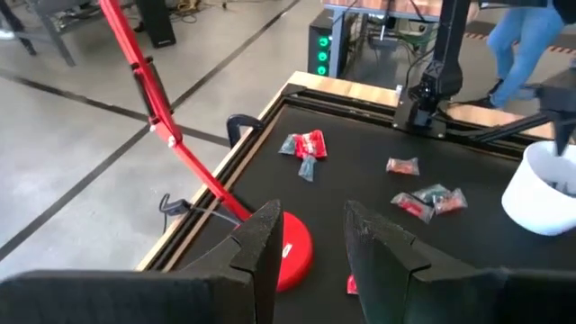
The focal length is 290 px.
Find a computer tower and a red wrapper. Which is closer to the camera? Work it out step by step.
Computer tower: at (158, 22), depth ≈ 302.1 cm
Red wrapper: at (310, 145), depth ≈ 69.1 cm
Compare the depths: 69.1 < 302.1
Closer to the camera: red wrapper
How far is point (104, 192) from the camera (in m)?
1.75
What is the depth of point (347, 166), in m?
0.66
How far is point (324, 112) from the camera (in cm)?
79.7
